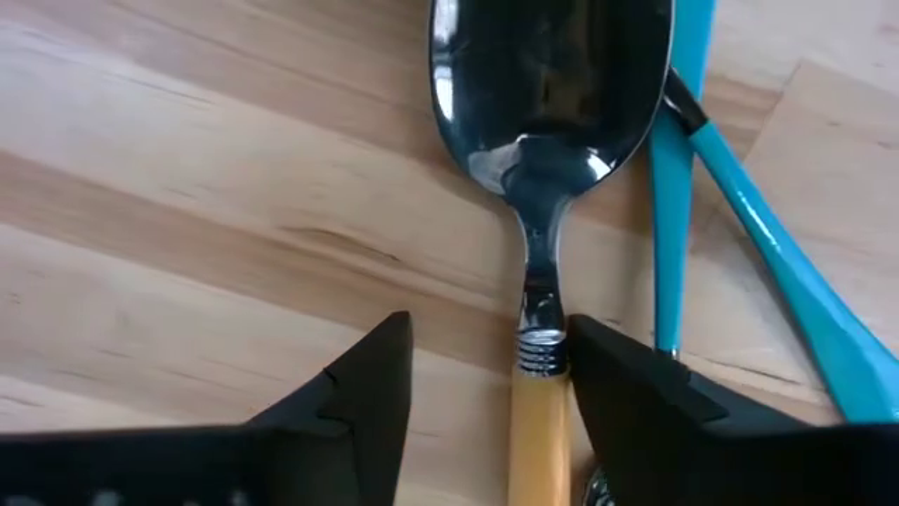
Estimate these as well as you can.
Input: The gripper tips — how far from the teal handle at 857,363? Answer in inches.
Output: 3
